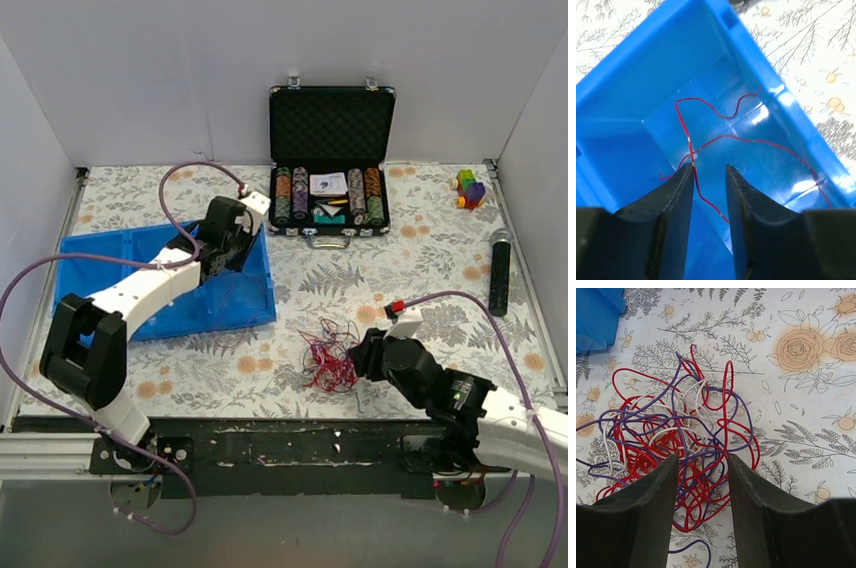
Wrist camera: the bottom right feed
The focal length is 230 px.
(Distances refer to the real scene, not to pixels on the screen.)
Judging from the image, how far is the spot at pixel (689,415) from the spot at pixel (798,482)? 11.5 centimetres
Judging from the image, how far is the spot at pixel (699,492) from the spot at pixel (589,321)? 21.2 centimetres
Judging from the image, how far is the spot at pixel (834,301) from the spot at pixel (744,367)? 9.7 centimetres
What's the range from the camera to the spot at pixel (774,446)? 20.4 centimetres
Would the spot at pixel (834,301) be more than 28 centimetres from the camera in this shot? no
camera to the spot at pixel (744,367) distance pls 22.5 centimetres
